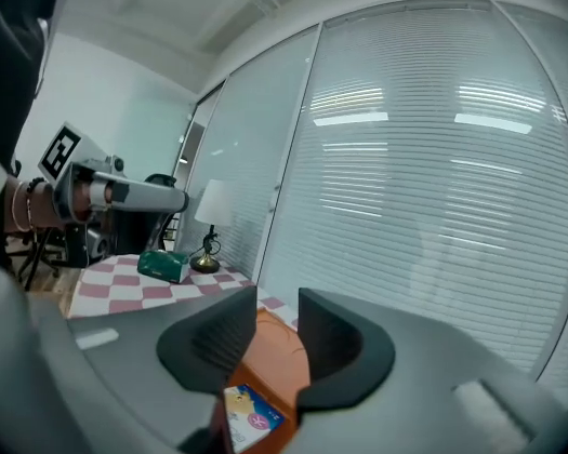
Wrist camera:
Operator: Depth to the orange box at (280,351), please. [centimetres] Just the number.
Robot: 26.9
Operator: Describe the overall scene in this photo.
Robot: A gripper's dark jaws are in the foreground, above an orange container with a colourful printed item in it. Behind them, a table with a checkered cloth holds a lamp and a green package, and a person's arm with another device reaches in from the left. Large glass panels with horizontal blinds fill much of the background.
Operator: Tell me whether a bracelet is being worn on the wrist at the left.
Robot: Yes, there is a bracelet on that wrist.
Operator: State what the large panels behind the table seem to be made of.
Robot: They seem to be made of glass.
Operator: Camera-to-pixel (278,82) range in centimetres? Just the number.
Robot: 76.0
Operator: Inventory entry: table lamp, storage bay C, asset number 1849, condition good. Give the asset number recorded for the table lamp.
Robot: The asset number recorded for the table lamp is 1849.
